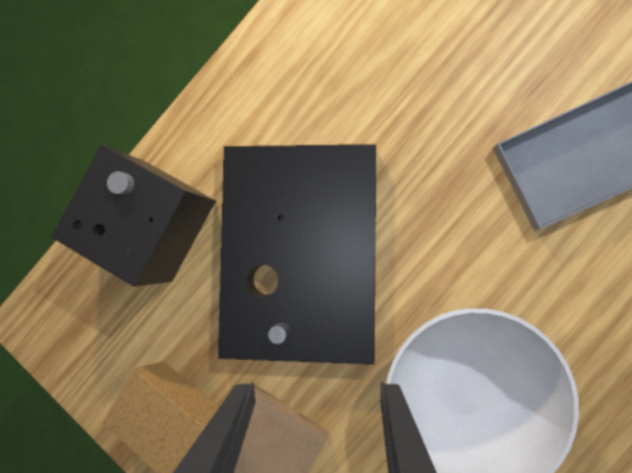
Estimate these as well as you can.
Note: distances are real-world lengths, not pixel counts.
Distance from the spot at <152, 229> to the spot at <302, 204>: 123 mm
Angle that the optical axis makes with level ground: 80 deg
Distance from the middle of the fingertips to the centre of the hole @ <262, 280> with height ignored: 86 mm
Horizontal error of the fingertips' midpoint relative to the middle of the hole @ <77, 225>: 236 mm
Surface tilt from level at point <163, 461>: 10 deg
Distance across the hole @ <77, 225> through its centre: 8 mm
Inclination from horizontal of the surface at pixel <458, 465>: 61 deg
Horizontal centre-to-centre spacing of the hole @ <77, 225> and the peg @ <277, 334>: 184 mm
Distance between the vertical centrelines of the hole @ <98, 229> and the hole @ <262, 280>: 131 mm
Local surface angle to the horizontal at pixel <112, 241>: 0 deg
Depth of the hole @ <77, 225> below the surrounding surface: 5 mm
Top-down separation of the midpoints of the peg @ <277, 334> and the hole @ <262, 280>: 47 mm
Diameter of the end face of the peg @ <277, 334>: 14 mm
